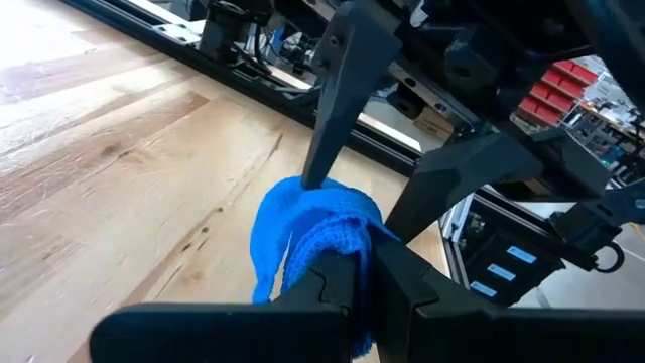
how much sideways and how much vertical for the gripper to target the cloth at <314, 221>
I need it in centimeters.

Left: 1.3 centimetres, then up: 1.1 centimetres.

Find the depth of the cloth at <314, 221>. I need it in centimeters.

9.9 centimetres.

